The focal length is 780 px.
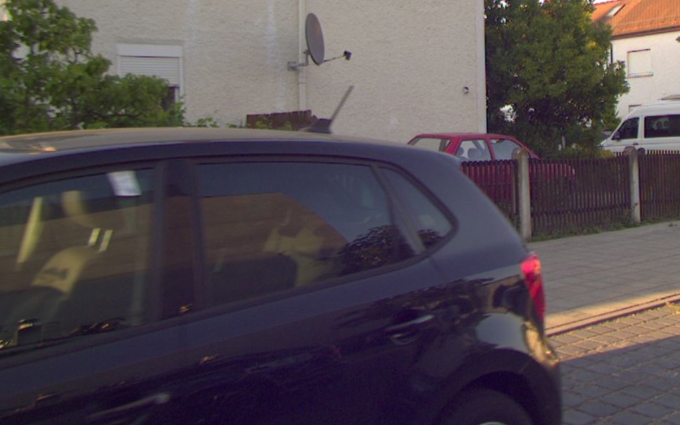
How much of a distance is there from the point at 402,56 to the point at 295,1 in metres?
2.41

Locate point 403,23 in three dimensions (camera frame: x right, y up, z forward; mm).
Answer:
(1187, 3419, 14348)

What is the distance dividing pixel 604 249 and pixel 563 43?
7848mm

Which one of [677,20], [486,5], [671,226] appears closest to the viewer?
[671,226]

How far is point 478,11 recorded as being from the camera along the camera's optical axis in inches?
601

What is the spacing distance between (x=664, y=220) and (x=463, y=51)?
5.34m

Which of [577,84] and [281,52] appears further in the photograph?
[577,84]

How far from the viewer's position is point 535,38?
16181mm

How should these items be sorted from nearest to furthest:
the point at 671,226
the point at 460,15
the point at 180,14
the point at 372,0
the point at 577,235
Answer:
the point at 577,235 < the point at 671,226 < the point at 180,14 < the point at 372,0 < the point at 460,15

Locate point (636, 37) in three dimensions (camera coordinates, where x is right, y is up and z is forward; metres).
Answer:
(14.44, 8.14, 35.95)

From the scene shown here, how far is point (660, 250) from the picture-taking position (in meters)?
8.97

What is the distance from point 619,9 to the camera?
39695 millimetres

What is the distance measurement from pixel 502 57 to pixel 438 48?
2049 millimetres

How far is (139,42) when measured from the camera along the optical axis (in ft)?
39.1

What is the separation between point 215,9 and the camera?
12450 mm

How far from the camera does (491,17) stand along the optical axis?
57.9 feet

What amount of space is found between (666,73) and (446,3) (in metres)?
24.0

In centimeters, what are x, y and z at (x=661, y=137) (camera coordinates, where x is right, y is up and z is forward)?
(1061, 232, 2458)

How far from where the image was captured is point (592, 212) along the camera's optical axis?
36.3 ft

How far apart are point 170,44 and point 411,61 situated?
4627 mm

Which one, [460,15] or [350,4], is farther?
[460,15]

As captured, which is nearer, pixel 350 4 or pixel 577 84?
pixel 350 4

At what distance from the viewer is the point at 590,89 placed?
53.9 feet
